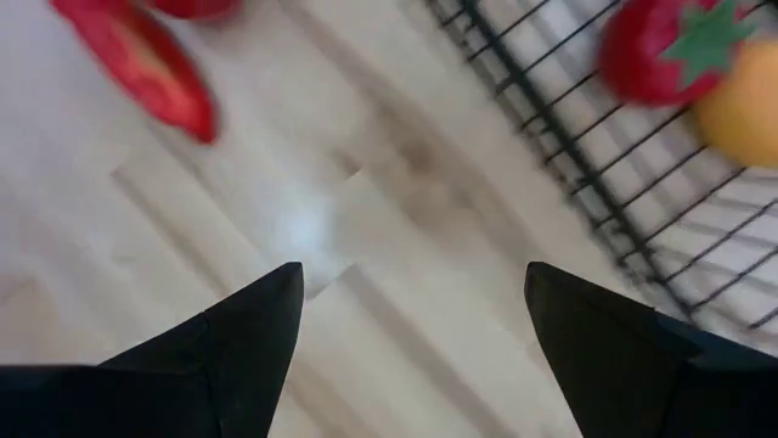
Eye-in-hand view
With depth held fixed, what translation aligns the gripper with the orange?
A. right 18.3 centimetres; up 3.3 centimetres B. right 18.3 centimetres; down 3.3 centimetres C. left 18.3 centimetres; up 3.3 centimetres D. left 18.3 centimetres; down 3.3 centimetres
A
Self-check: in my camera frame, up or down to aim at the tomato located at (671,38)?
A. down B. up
B
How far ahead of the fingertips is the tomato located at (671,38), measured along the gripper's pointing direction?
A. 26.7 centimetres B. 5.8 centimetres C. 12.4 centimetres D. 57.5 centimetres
C
